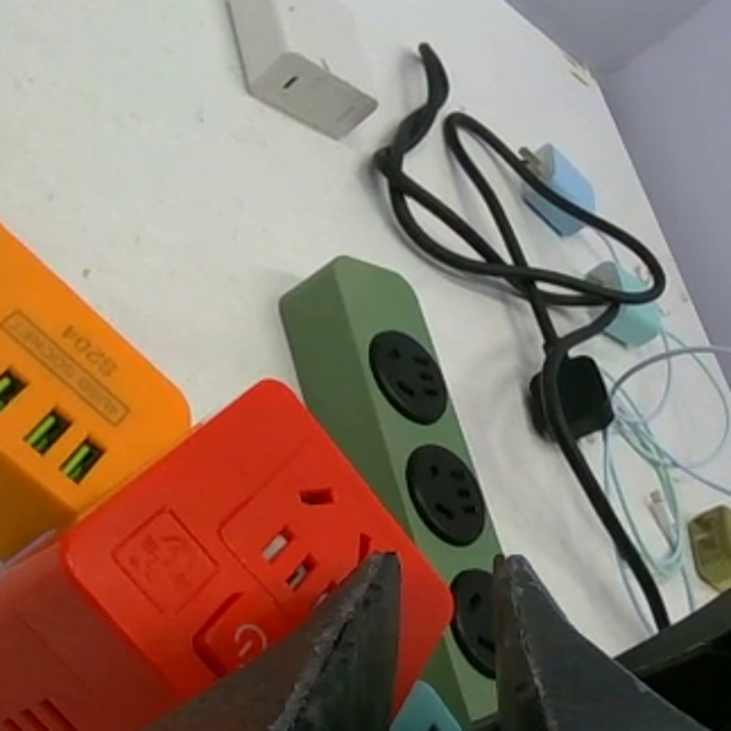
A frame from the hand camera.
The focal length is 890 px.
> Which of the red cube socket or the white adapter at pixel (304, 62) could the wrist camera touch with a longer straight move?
the white adapter
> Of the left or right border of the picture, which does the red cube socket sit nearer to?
left
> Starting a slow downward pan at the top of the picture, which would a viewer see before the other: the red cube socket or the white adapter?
the white adapter
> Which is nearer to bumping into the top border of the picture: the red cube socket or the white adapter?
the white adapter
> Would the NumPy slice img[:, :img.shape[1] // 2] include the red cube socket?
yes
